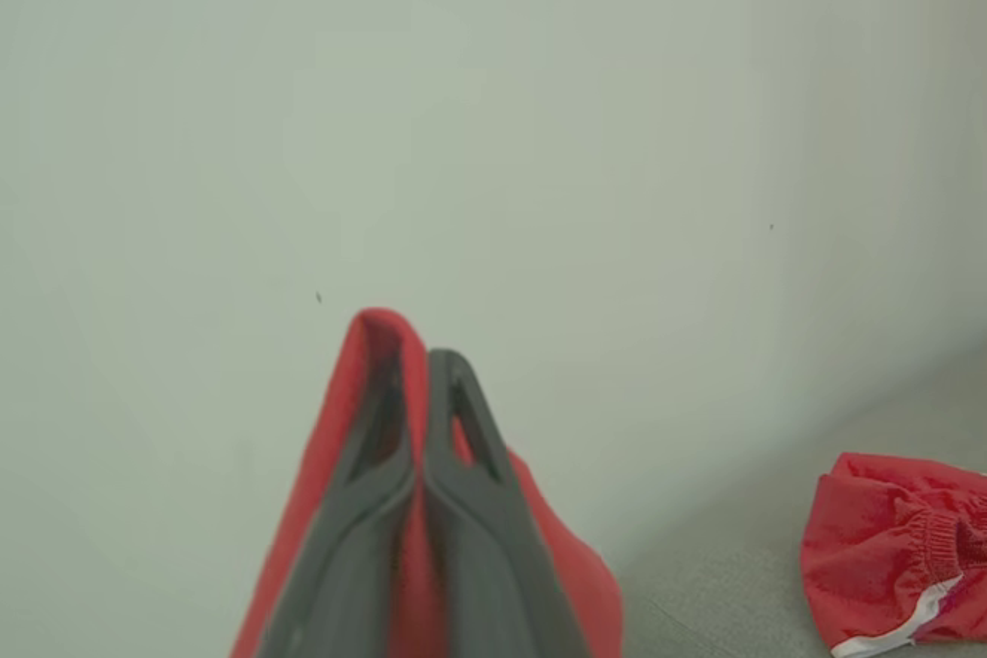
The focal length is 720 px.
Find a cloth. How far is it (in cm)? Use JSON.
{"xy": [929, 532], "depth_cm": 46.0}
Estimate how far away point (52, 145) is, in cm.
46.6
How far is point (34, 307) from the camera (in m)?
0.480
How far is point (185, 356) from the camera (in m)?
0.537
